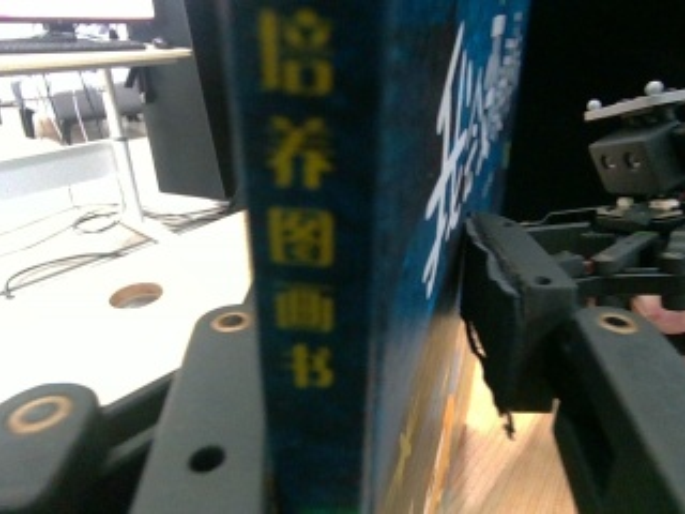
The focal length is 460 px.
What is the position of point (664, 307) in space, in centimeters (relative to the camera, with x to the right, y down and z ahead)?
(12.5, 2.0, 17.3)

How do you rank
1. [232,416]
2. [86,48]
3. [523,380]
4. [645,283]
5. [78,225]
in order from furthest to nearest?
[78,225]
[86,48]
[645,283]
[523,380]
[232,416]

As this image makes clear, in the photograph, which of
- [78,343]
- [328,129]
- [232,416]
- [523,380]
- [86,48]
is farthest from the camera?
[86,48]

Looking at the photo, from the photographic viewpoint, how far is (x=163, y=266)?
0.505 meters

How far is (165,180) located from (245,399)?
2174 millimetres

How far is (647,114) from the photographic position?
219 millimetres

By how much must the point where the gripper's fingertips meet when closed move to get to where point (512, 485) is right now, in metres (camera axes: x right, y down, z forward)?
(0.084, 0.128, 0.156)

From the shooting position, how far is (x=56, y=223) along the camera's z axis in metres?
2.089

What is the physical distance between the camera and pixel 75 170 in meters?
1.751

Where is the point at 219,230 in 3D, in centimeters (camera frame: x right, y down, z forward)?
(-15.2, -3.3, 58.5)

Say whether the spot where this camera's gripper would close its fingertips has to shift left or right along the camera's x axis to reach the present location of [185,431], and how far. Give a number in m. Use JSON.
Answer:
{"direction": "left", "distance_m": 0.036}

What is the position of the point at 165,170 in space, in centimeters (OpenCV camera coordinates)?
(-75.8, -37.3, 203.0)

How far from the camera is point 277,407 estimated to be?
0.168 ft

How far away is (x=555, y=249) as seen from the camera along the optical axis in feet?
0.773

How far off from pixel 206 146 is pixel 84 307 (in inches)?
55.97

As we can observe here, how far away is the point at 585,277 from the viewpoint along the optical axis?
0.173 metres

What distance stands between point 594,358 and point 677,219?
0.177 meters

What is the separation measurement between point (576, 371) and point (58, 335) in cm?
43.3

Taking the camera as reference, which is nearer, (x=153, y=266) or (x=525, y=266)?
(x=525, y=266)

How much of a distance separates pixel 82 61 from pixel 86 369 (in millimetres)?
1327

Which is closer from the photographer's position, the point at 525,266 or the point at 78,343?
the point at 525,266

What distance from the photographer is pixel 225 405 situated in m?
0.061

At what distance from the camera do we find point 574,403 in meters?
0.075

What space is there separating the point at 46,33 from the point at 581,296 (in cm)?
190.1

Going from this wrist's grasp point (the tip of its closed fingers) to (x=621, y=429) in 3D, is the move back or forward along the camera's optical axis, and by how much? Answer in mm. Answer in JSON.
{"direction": "back", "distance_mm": 54}

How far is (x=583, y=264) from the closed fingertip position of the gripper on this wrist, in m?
0.100

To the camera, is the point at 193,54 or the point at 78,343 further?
the point at 193,54
